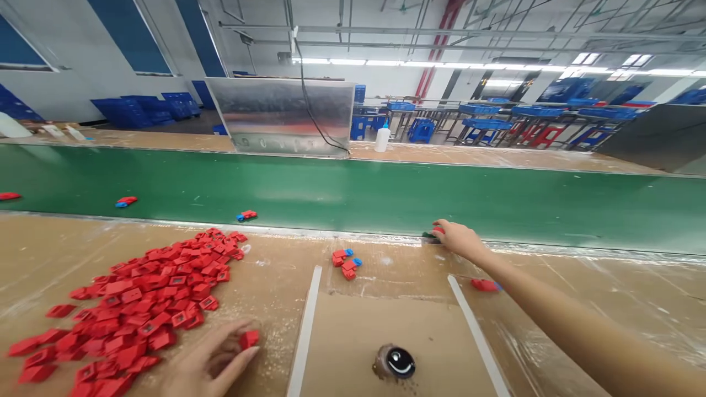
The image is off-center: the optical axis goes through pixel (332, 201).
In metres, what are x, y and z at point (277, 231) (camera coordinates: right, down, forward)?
(-0.144, 0.104, 0.461)

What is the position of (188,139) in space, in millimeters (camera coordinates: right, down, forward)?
(-921, -527, 1117)

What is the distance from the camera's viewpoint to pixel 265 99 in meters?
0.72

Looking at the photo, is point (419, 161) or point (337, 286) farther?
point (419, 161)

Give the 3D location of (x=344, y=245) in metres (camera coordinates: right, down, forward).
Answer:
(0.028, 0.139, 0.424)

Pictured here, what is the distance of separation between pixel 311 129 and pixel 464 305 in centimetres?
92.5

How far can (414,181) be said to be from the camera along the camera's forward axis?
2.659 ft

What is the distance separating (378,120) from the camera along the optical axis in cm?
429.7

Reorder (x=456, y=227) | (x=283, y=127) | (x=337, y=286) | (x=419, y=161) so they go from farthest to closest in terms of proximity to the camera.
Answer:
1. (x=419, y=161)
2. (x=283, y=127)
3. (x=456, y=227)
4. (x=337, y=286)

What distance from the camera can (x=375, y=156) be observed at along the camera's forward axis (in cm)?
96.2

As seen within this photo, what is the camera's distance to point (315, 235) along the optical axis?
45.2cm

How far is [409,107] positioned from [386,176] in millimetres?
2793

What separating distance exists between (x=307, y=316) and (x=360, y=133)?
12.795 ft

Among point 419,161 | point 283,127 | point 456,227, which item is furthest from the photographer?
point 419,161

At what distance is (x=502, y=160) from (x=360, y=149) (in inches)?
31.71

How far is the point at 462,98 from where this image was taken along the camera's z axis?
7.96 meters

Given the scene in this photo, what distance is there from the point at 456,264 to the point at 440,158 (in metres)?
0.81

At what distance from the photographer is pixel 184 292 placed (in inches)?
11.53

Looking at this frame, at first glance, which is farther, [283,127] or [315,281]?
[283,127]

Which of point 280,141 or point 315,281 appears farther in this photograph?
point 280,141

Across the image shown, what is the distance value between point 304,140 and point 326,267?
0.78 meters

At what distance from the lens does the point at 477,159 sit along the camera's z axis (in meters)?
0.97

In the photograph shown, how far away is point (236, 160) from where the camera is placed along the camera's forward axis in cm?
89.8
